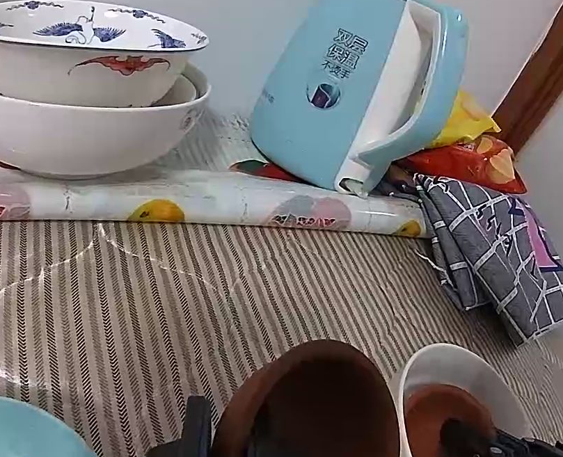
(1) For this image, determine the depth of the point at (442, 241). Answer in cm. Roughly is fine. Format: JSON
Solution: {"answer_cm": 40}
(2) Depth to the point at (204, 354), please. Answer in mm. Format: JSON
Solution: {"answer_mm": 227}
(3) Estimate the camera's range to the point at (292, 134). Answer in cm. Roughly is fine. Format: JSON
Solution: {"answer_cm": 38}
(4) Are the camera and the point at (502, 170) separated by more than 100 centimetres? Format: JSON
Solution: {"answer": false}
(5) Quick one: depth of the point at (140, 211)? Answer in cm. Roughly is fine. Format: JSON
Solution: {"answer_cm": 26}
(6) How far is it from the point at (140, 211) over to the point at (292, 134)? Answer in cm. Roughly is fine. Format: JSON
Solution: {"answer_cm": 17}
